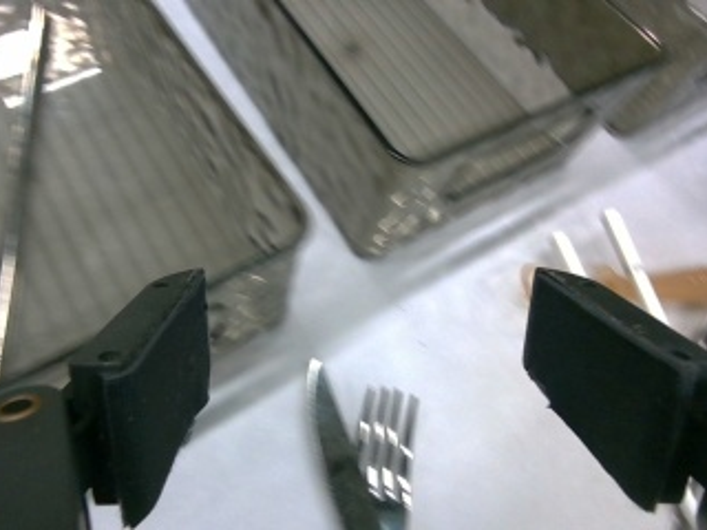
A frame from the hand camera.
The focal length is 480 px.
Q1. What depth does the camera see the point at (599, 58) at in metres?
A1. 0.246

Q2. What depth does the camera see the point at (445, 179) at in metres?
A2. 0.192

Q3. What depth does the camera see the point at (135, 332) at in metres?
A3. 0.072

